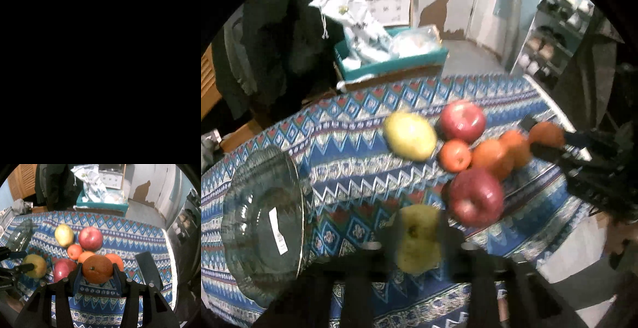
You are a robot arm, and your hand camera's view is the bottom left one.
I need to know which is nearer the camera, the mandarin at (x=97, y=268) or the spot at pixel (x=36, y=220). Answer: the mandarin at (x=97, y=268)
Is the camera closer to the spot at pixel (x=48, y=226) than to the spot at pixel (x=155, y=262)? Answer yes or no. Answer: no
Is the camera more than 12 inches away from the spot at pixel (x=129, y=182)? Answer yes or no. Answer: yes
